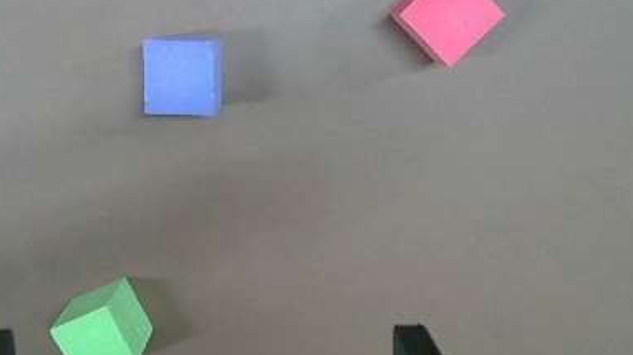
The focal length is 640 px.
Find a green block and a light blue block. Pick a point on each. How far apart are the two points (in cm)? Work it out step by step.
Green block: pixel (103, 330), depth: about 54.9 cm
Light blue block: pixel (181, 67), depth: about 53.4 cm
Offset across the image: about 23.6 cm
Depth offset = 54.9 - 53.4 = 1.5 cm
Total distance = sqrt(offset across the image^2 + depth offset^2) = sqrt(23.6^2 + 1.5^2) = 23.6 cm
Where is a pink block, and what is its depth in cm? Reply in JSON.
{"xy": [446, 12], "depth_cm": 51.0}
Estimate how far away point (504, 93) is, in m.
0.57
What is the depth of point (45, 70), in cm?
59.5
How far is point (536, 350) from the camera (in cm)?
59.9
